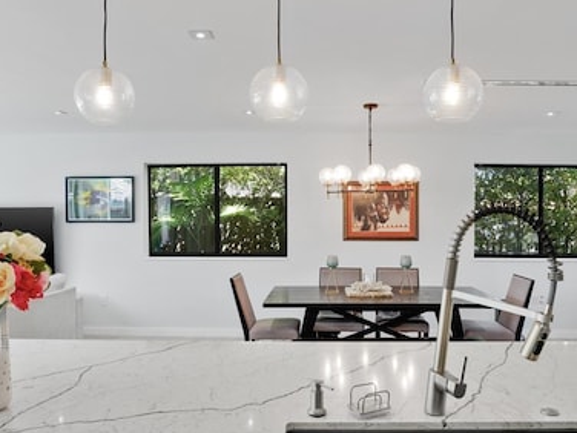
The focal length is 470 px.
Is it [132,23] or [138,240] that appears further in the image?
[138,240]

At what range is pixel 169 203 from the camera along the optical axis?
235 inches

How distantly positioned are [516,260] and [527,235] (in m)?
0.36

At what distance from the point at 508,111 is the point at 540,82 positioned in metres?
0.95

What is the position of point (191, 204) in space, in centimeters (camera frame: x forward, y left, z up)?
(595, 122, 14)

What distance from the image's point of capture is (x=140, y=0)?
2289mm

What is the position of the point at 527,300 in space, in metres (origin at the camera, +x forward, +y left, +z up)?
(3.87, -1.97, -0.69)

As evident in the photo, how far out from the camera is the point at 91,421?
1.15 meters

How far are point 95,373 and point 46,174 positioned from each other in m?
5.11

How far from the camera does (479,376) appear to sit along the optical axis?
1.45m

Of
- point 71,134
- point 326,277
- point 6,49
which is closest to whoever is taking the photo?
point 6,49

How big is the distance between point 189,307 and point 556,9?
15.7ft

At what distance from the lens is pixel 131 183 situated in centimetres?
585

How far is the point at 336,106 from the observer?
14.4 ft

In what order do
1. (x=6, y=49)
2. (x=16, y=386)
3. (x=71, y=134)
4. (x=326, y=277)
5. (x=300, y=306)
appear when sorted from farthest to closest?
(x=71, y=134)
(x=326, y=277)
(x=300, y=306)
(x=6, y=49)
(x=16, y=386)

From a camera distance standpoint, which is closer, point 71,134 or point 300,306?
point 300,306

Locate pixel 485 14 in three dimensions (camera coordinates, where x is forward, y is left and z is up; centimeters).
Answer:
(240, -100, 102)

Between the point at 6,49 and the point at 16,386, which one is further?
the point at 6,49

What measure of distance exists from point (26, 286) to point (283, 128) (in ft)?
14.8

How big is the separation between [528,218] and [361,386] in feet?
2.07

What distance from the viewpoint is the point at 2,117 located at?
16.1 ft

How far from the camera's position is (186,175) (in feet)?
19.5

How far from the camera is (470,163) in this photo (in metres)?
5.65
